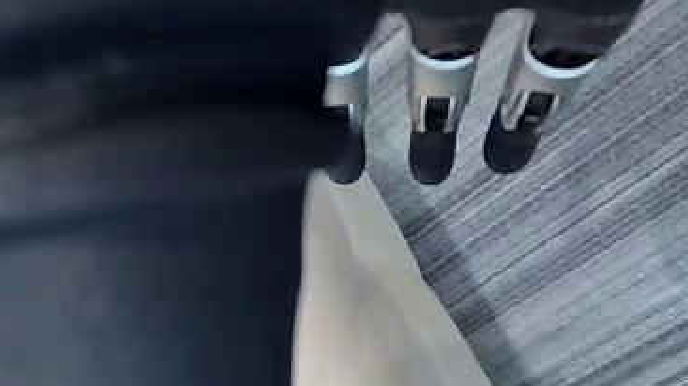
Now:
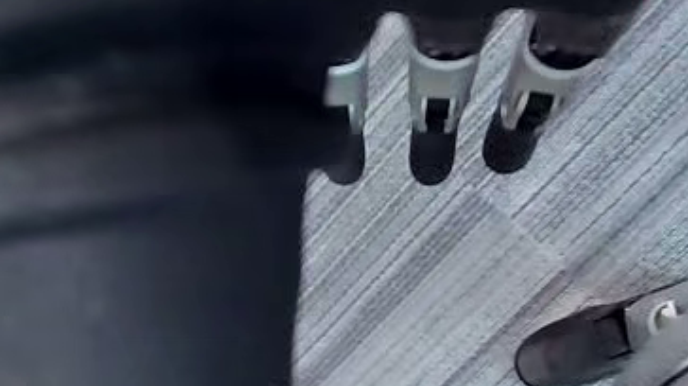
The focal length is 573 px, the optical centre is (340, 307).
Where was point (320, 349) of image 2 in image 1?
[555, 247]
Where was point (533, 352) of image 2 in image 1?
out of view
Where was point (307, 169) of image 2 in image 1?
on the gripper
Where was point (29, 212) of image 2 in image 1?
on the gripper
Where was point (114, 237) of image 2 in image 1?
on the gripper
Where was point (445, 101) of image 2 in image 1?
on the gripper
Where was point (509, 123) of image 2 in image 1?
on the gripper
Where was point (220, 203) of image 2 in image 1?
on the gripper
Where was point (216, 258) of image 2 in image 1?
on the gripper
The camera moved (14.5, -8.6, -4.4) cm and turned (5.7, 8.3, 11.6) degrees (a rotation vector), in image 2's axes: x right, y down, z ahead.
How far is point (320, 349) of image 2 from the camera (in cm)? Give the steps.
Same point in image 1: (555, 247)
Lens distortion: small
Without the rotation = (555, 247) rotated by (-5.7, -8.3, -11.6) degrees = (454, 273)
Shift in x = 454 - 320 = 134 px
Pixels from centre = 454 - 340 = 114 px
Depth = (focal length * move right - pixels from centre * move ahead) / shift = (573 * 14.5 - 114 * (-4.4)) / 134 = (8308.5 - (-501.6)) / 134 = 8810.1 / 134 = 65.7 cm
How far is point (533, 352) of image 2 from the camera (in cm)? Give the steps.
Same point in image 1: out of view, so can't triangulate
Depth by eye ~ 55.9 cm
